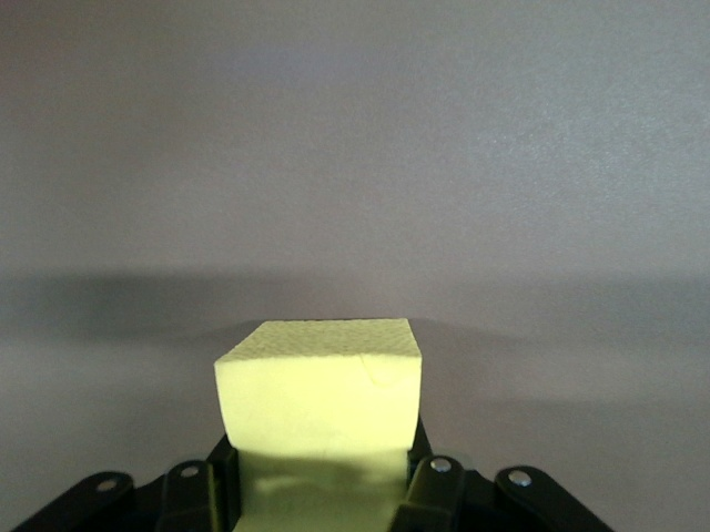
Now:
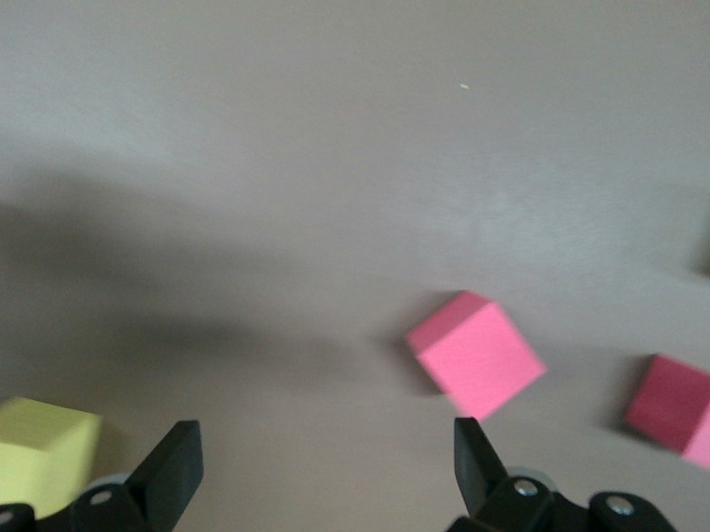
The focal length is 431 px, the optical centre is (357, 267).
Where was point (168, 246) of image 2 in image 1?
out of view
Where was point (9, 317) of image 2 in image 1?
[234, 191]
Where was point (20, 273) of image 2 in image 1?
[237, 108]
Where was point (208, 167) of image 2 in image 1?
out of view
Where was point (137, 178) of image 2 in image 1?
out of view
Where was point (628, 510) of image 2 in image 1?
on the gripper
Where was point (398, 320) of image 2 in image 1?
out of view
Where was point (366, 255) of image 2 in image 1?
out of view
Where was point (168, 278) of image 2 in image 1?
[492, 51]
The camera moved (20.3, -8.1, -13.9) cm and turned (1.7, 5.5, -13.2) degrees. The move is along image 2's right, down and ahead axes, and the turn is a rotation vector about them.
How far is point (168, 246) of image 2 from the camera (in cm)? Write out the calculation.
Same point in image 1: out of view, so can't triangulate
Depth ≈ 32.5 cm
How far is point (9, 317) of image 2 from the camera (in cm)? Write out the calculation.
Same point in image 1: (234, 191)
Lens distortion: small
Without the rotation = (234, 191) rotated by (-1.7, -5.5, 13.2) degrees = (209, 170)
Shift in x = 209 − 9 = 200 px
Pixels from centre = 209 − 357 = -148 px
Depth = (focal length × move right − pixels from centre × move ahead) / shift = (431 × 20.3 − (-148) × (-13.9)) / 200 = (8749.3 − 2057.2) / 200 = 6692.1 / 200 = 33.5 cm
